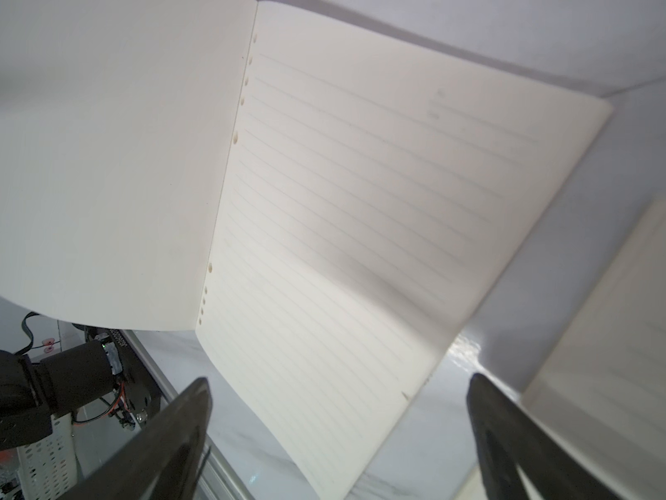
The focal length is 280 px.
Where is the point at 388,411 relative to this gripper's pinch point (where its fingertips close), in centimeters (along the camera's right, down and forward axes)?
(2.4, 2.2, 3.6)

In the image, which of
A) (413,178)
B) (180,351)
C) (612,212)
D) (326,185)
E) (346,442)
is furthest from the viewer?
(180,351)

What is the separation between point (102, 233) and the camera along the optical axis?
142 mm

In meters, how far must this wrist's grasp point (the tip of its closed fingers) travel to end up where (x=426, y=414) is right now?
0.05

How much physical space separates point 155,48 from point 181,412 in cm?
13.6

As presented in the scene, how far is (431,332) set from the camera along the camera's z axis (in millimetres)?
114

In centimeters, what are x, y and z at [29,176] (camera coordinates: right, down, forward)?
(-12.5, -2.8, 11.7)

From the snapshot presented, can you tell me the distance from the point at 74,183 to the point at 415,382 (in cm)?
17.1

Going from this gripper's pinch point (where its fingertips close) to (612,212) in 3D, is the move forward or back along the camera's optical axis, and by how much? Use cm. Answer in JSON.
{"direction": "back", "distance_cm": 1.9}

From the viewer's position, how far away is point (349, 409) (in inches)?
5.71

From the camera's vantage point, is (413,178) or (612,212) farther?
(413,178)

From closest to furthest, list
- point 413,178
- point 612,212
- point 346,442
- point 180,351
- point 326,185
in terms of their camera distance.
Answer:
point 612,212 → point 413,178 → point 326,185 → point 346,442 → point 180,351

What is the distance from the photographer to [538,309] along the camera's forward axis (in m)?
0.09

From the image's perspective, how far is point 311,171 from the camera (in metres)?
0.13

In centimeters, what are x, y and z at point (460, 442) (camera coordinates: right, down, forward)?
(5.2, 7.3, 11.5)

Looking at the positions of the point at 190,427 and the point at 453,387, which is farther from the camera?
the point at 453,387

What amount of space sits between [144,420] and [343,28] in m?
0.39

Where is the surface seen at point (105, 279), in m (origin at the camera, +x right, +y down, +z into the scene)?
(-0.122, 0.015, 0.153)

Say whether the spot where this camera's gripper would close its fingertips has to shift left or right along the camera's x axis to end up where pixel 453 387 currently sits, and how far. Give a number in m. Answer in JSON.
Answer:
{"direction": "right", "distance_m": 0.046}

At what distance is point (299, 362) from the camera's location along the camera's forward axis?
15.9cm

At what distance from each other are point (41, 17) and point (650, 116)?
0.627 ft

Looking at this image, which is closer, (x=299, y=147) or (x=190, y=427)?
(x=190, y=427)

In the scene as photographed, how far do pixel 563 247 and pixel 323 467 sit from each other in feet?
0.52

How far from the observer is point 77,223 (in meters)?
0.13

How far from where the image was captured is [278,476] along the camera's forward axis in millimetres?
193

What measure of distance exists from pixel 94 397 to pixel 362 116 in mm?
412

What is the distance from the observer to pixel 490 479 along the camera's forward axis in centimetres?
8.5
